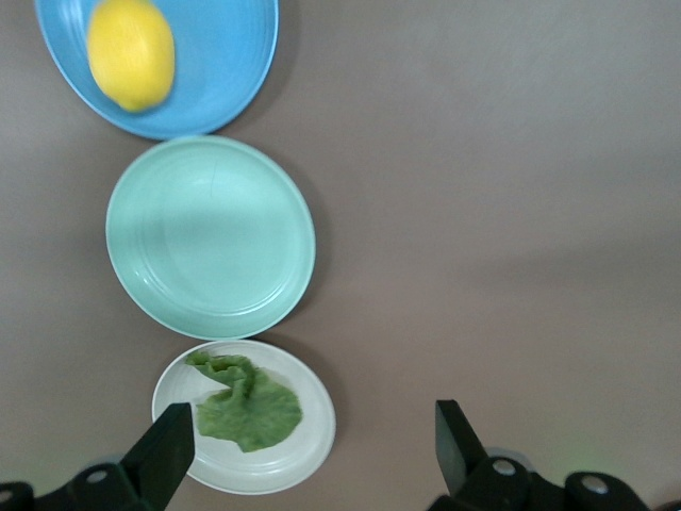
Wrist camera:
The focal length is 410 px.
Operator: Estimate how far from the lens the surface at [317, 410] is. Measure in meters. No need to be exact. Reply in plain English.
Robot: It's 0.42 m away.
Operator: Work out how far the surface at [541, 253] is from the camera's viewpoint. Measure in meters. No need to be exact. Reply in plain English.
Robot: It's roughly 0.39 m from the lens.
Operator: I need to know: is the surface at [542, 244] over 0.62 m from the camera?
Robot: No.
Operator: Tell me the distance from the camera to the surface at [125, 379]. Measure in meters. No need to be exact. Reply in plain English.
Robot: The camera is 0.44 m from the surface at [125, 379].
Operator: Please report the distance between the lens and the surface at [134, 394]. Measure in meters. No need to be exact. Reply in plain English.
Robot: 0.45 m or so.
